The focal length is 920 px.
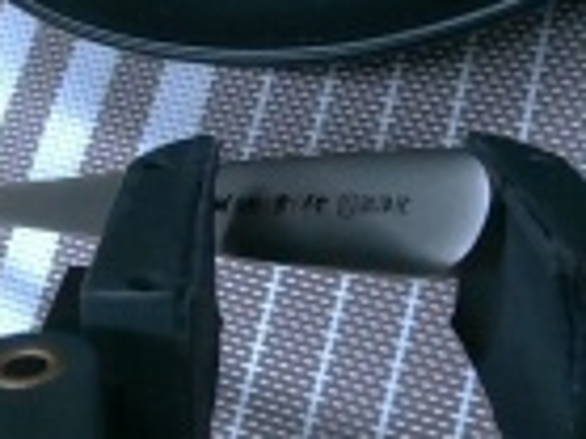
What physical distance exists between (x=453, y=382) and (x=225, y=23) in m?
0.075

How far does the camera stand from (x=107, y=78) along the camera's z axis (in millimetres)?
194

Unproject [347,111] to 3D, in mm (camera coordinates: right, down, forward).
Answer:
(11, -21, 178)

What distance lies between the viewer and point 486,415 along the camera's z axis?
0.159 m

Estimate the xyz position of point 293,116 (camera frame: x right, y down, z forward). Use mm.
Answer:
(0, -21, 180)

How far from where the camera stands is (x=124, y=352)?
0.246 ft

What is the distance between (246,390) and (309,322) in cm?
1.7

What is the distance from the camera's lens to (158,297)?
7.5 centimetres

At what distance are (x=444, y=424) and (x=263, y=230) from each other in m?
0.066

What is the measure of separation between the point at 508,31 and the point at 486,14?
1.15 inches

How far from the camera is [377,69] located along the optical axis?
17.8 centimetres

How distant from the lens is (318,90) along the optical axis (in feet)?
0.591

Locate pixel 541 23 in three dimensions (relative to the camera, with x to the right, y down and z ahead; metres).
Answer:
(0.047, -0.037, 0.172)

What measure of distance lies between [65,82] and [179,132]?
3.1cm

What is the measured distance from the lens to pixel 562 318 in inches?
3.14

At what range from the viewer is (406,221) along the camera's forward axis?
0.320 feet

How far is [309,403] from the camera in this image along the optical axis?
0.167 m

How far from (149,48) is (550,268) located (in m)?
0.099
